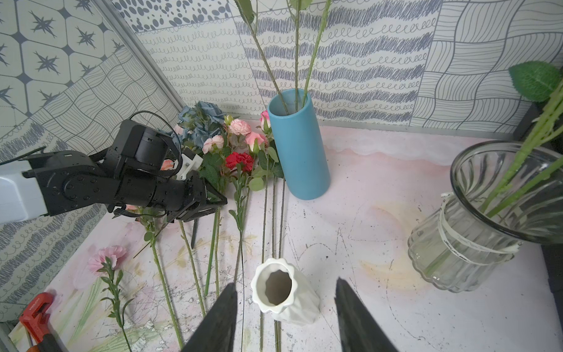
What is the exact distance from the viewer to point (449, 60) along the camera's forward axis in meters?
0.39

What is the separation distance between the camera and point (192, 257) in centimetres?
45.4

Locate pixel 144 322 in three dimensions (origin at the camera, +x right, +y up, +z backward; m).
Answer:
(-0.272, -0.272, -0.419)

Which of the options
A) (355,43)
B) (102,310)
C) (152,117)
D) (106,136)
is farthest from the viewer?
(152,117)

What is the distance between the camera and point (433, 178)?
1.381ft

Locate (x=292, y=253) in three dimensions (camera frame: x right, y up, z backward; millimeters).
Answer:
(23, -143, -415)

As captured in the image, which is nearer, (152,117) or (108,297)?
(108,297)

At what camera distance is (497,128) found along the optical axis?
1.467 ft

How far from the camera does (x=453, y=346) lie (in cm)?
28.7

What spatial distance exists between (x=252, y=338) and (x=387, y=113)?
1.769 feet

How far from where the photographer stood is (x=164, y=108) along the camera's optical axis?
2.610 ft

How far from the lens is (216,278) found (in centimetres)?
42.0

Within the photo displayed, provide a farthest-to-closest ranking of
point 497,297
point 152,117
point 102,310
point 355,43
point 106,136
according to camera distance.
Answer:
point 152,117, point 106,136, point 102,310, point 355,43, point 497,297

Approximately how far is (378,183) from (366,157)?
72 mm

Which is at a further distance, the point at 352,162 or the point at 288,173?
the point at 352,162

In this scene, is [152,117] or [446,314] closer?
[446,314]

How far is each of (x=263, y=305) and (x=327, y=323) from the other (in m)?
0.19

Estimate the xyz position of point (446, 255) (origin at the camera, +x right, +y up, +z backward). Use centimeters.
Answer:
(20.6, -9.3, -25.8)

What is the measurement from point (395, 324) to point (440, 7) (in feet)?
1.57

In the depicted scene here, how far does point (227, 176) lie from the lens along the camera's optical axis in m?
0.53

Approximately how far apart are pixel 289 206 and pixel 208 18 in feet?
1.55

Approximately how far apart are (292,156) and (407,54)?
302 millimetres

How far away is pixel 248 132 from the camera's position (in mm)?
561
